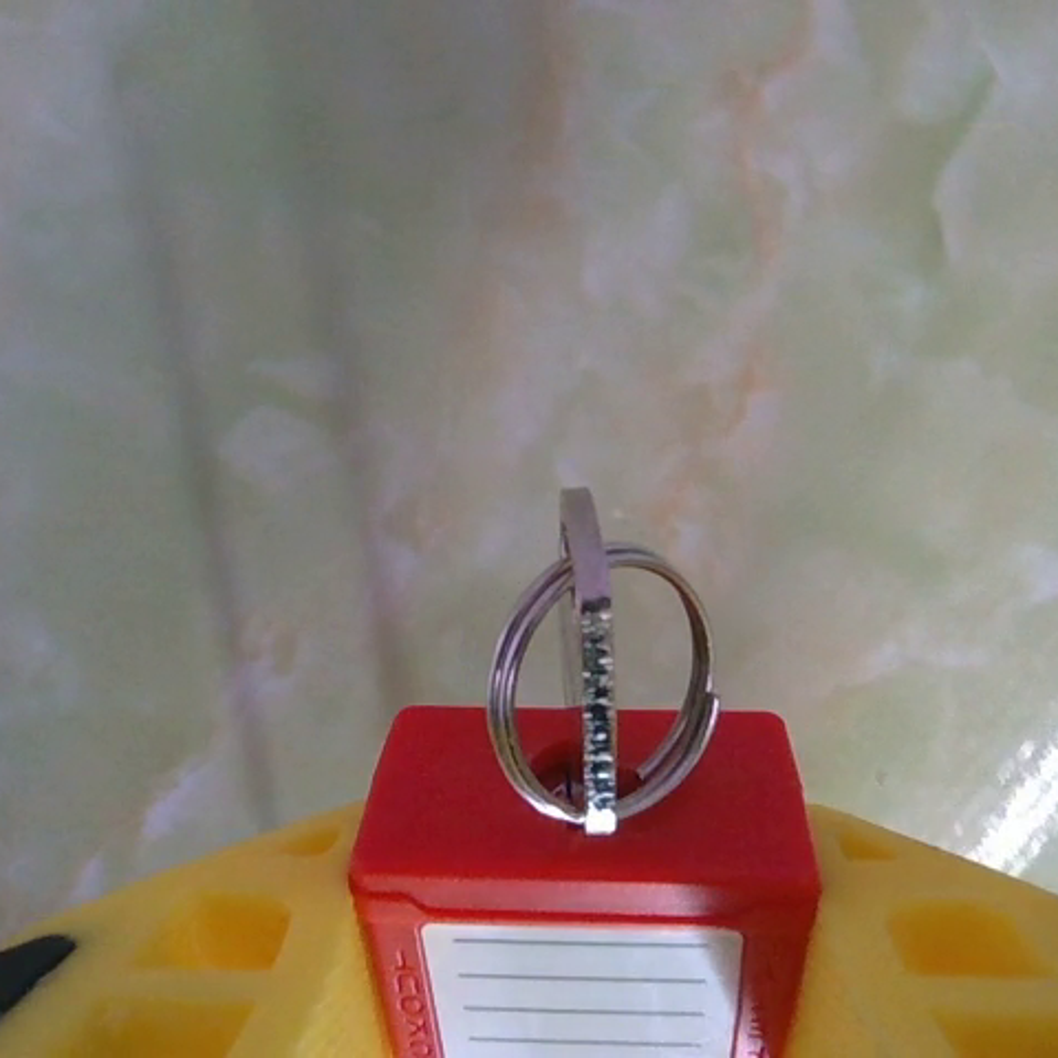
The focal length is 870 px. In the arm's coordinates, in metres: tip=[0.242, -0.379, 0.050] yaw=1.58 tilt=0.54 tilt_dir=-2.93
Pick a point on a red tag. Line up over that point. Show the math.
Red tag: pixel (585, 869)
Going straight down, the gripper lands at: (585, 799)
Offset right in the picture: about 0.003 m
Offset up in the picture: about 0.003 m
Picture right, in the arm's axes = (cos(yaw), sin(yaw)) = (cos(1.58), sin(1.58)) = (-0.009, 1.000)
Picture up, in the arm's axes = (-sin(yaw), cos(yaw)) = (-1.000, -0.009)
Move = offset right * picture right + offset up * picture up = 0.003 * (-0.009, 1.000) + 0.003 * (-1.000, -0.009) = (-0.003, 0.003) m
New position = tip + move = (0.242, -0.379) + (-0.003, 0.003) = (0.239, -0.376) m
Distance to move = sqrt((-0.003)^2 + 0.003^2) = 0.004 m
Lined up before the move (within 0.02 m)? 0.004 < 0.02, so yes
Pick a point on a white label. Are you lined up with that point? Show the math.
White label: pixel (580, 986)
Going straight down, the gripper lands at: (585, 799)
Offset right in the picture: about 0.002 m
Offset up in the picture: about -0.009 m
Picture right, in the arm's axes = (cos(yaw), sin(yaw)) = (cos(1.58), sin(1.58)) = (-0.009, 1.000)
Picture up, in the arm's axes = (-sin(yaw), cos(yaw)) = (-1.000, -0.009)
Move = offset right * picture right + offset up * picture up = 0.002 * (-0.009, 1.000) + (-0.009) * (-1.000, -0.009) = (0.009, 0.002) m
New position = tip + move = (0.242, -0.379) + (0.009, 0.002) = (0.251, -0.377) m
Distance to move = sqrt(0.009^2 + 0.002^2) = 0.009 m
Lined up (within 0.02 m)? 0.009 < 0.02, so yes
